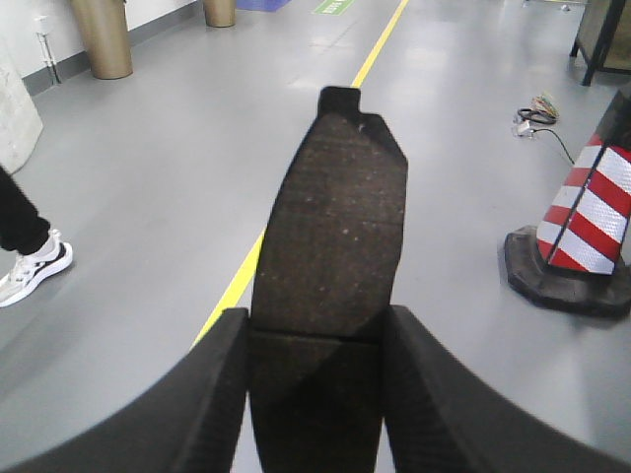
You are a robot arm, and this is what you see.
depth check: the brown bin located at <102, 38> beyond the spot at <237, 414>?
Yes

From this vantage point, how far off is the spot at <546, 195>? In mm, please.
2035 mm

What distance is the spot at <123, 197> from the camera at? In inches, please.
76.8 in

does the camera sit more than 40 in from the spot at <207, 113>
Yes

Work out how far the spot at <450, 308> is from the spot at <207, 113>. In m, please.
1.721 m

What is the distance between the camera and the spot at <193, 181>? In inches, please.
81.2 in

